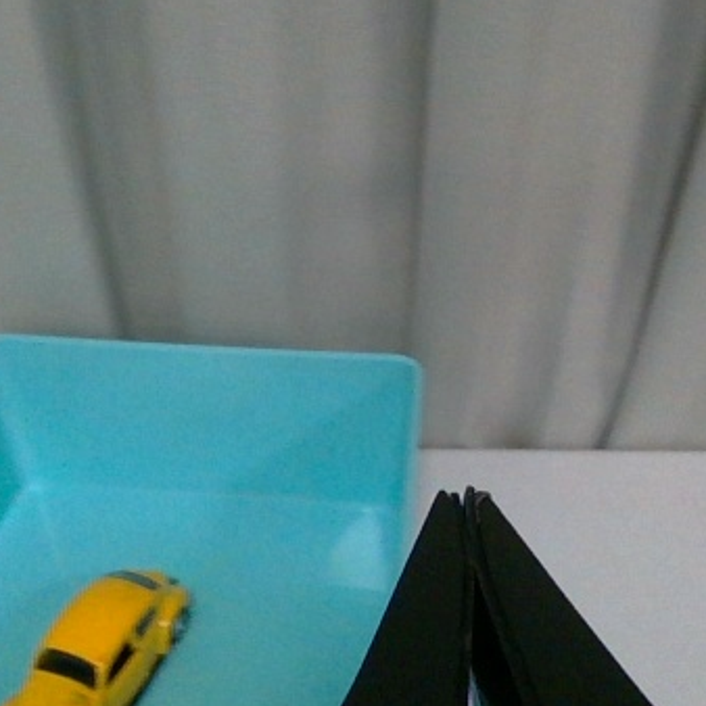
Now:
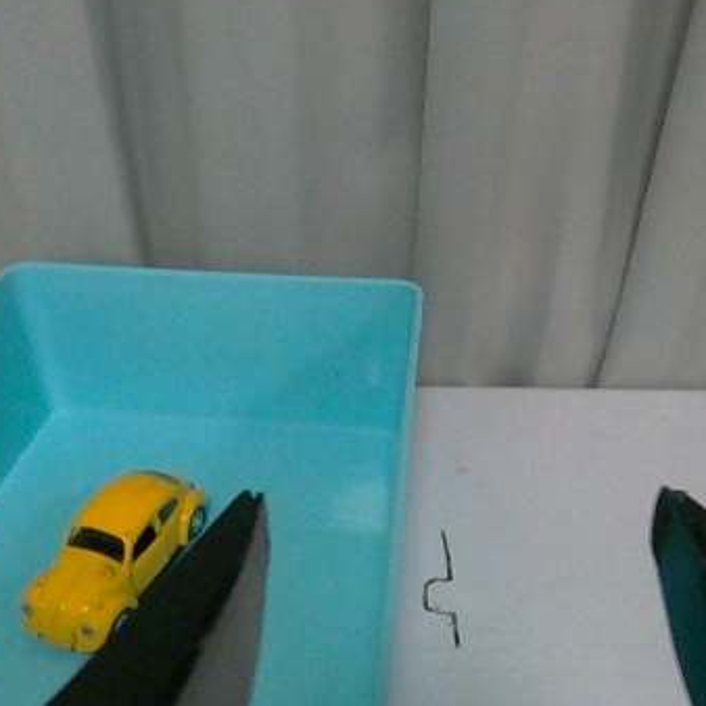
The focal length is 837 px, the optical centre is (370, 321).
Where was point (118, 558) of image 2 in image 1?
[90, 684]
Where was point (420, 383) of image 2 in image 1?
[420, 451]
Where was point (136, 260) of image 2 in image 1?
[109, 320]
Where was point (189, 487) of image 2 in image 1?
[169, 587]
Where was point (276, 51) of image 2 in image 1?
[259, 108]
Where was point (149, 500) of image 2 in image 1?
[124, 614]
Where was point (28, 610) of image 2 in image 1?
out of view
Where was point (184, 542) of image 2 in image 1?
[165, 650]
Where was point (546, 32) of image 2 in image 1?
[559, 86]
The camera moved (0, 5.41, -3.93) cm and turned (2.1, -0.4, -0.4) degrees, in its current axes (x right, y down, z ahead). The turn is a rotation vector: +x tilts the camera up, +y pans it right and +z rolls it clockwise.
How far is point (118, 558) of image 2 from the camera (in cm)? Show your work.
Match in image 1: (90, 684)
Lens distortion: small
Corrected for the turn = (90, 684) rotated by (-2.1, 0.4, 0.4) degrees = (89, 718)
Disparity in y = 718 − 558 = 160 px
Pixels from centre = 718 − 321 = 397 px
Depth = (focal length × move down − pixels from centre × move ahead) / disparity = (837 × 5.41 − 397 × (-3.93)) / 160 = (4528.17 − (-1560.21)) / 160 = 6088.38 / 160 = 38.1 cm
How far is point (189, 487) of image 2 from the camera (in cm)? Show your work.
Match in image 1: (169, 587)
Lens distortion: small
Corrected for the turn = (169, 587) rotated by (-2.1, 0.4, 0.4) degrees = (171, 619)
Disparity in y = 619 − 487 = 132 px
Pixels from centre = 619 − 321 = 298 px
Depth = (focal length × move down − pixels from centre × move ahead) / disparity = (837 × 5.41 − 298 × (-3.93)) / 132 = (4528.17 − (-1171.14)) / 132 = 5699.31 / 132 = 43.2 cm
